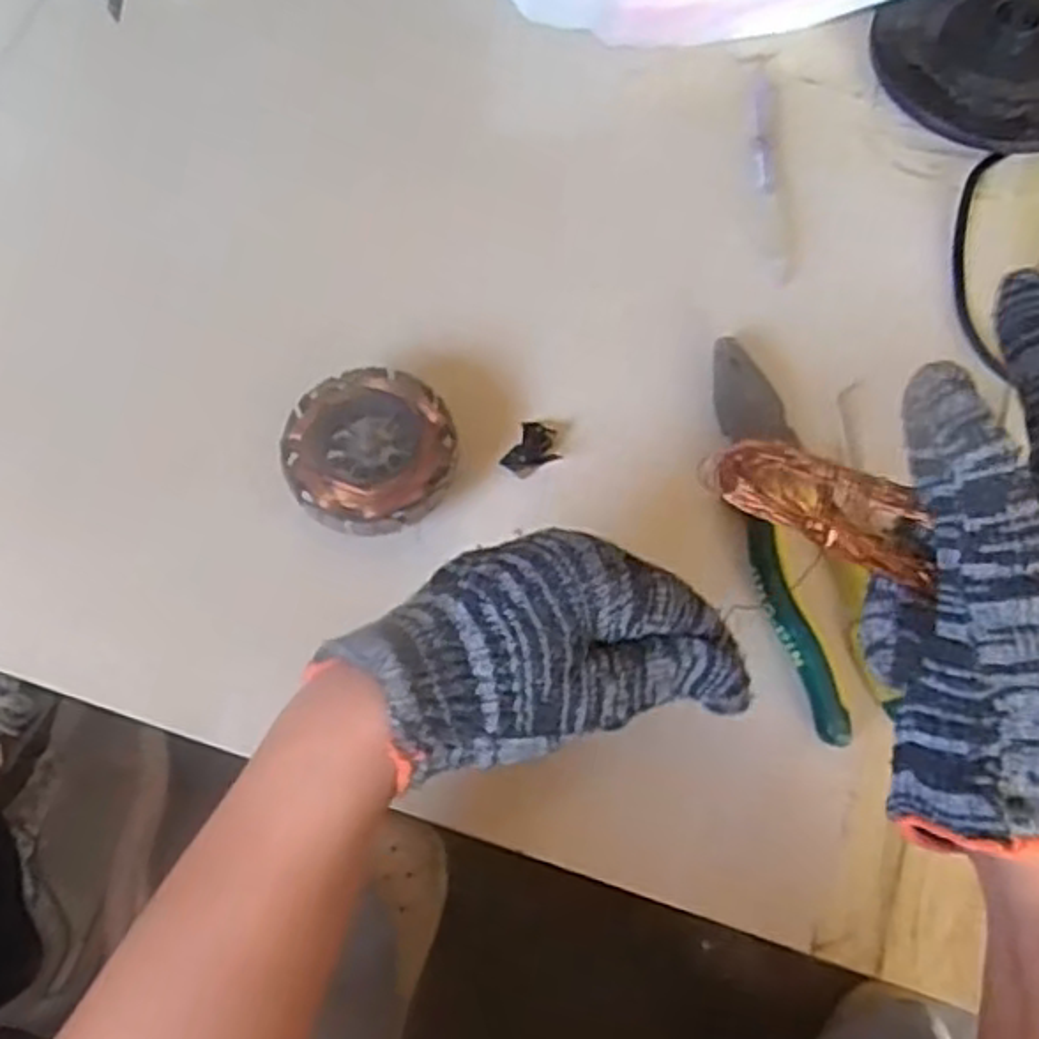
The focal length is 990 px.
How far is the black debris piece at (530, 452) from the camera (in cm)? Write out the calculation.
Edges: (550, 425), (519, 477)
Physical size ≈ 2.9 cm
Size in the image = √((550 - 519)² + (477 - 425)²) = 61 px
Depth = focal length × physical size / size in the image = 990 × 2.9 / 61 = 47.1 cm
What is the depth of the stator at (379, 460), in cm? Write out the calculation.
Edges: (279, 448), (458, 448)
Physical size ≈ 8.2 cm
Size in the image = 458 - 279 = 179 px
Depth = focal length × physical size / size in the image = 990 × 8.2 / 179 = 45.4 cm
